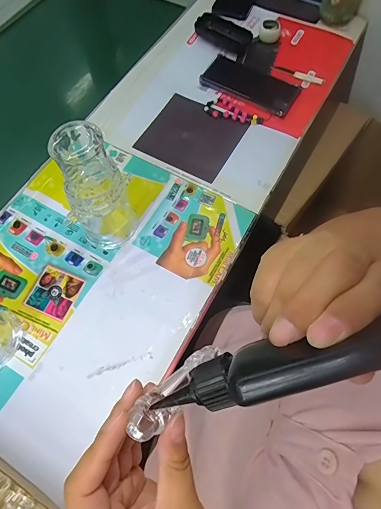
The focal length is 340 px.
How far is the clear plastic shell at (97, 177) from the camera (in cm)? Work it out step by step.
Edges: (69, 121), (118, 245)
True size across the view ≈ 16.2 cm
Size in the image = √((118 - 69)² + (245 - 121)²) = 133 px
Distance = focal length × true size / size in the image = 340 × 16.2 / 133 = 41.4 cm
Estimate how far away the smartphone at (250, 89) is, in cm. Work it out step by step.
Edges: (207, 68), (294, 102)
True size across the view ≈ 16.3 cm
Size in the image = √((294 - 207)² + (102 - 68)²) = 93 px
Distance = focal length × true size / size in the image = 340 × 16.3 / 93 = 59.6 cm
